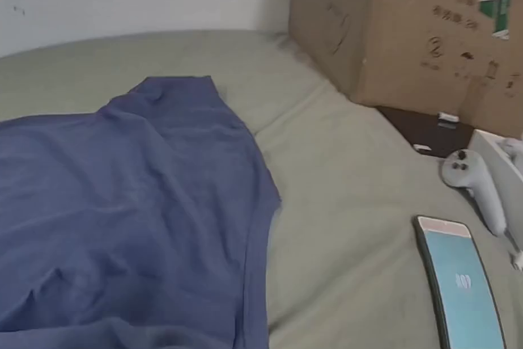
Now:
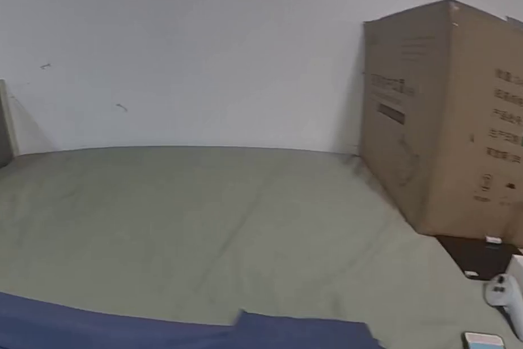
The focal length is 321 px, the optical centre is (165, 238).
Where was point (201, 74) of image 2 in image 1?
out of view
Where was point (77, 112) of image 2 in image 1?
out of view
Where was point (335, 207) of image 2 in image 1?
[249, 77]
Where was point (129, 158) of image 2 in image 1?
[27, 60]
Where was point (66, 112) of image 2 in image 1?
out of view
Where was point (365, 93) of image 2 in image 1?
out of view
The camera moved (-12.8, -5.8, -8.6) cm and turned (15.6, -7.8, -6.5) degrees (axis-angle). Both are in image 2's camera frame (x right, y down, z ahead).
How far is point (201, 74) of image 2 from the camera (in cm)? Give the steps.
Same point in image 1: out of view, so can't triangulate
Depth by eye ≈ 108.6 cm
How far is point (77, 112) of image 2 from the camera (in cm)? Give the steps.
Same point in image 1: out of view, so can't triangulate
Depth by eye ≈ 128.5 cm
